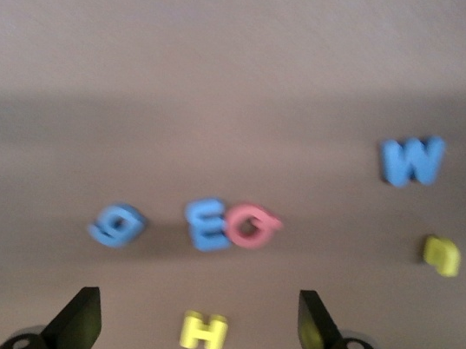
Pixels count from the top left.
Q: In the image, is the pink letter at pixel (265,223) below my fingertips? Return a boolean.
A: False
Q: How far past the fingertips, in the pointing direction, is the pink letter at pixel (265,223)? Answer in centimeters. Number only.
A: 7.6
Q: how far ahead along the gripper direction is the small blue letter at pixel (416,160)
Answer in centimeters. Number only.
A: 6.5
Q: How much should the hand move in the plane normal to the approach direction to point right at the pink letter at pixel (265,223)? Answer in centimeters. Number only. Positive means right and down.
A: [+4.2, -2.4]
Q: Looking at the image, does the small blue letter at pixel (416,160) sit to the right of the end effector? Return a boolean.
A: True
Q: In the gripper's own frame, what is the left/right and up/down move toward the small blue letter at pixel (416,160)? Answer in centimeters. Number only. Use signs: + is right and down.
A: [+14.0, -6.9]
